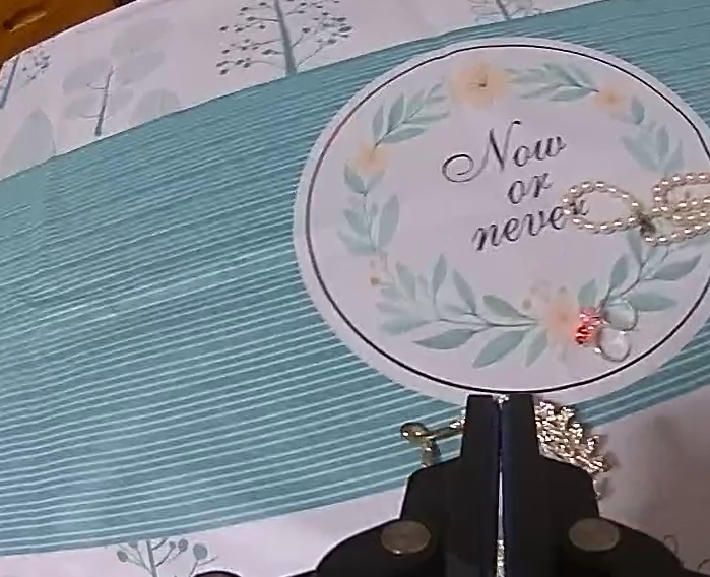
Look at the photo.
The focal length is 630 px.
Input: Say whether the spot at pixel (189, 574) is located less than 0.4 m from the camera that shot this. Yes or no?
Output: Yes.
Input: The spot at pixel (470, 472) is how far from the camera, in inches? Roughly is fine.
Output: 4
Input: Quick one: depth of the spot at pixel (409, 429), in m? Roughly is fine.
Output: 0.23
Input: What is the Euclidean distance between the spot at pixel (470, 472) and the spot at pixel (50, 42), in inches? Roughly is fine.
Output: 19
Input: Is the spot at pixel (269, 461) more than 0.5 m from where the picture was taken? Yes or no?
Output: No.
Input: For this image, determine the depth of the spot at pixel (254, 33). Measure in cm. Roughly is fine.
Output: 37
